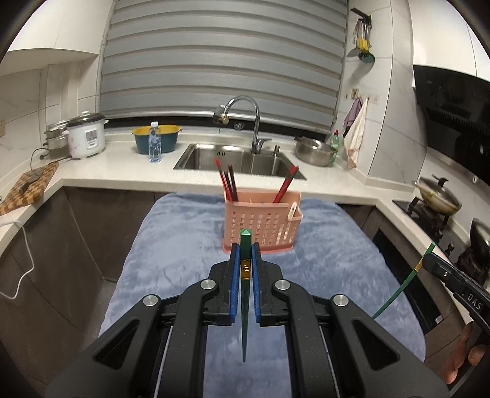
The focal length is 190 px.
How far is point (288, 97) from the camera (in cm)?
108.4
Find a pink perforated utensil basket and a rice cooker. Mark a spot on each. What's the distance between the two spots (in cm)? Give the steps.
Pink perforated utensil basket: pixel (256, 213), depth: about 40.0 cm
Rice cooker: pixel (92, 141), depth: about 72.5 cm
Difference in the image plane: about 90.3 cm
Depth difference = 72.5 - 40.0 = 32.5 cm
Straight-line distance = sqrt(difference in the image plane^2 + depth difference^2) = sqrt(90.3^2 + 32.5^2) = 96.0 cm
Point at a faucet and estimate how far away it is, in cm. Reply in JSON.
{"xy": [220, 116], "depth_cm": 83.5}
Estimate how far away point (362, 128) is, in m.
0.866
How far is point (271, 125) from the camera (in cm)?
119.9
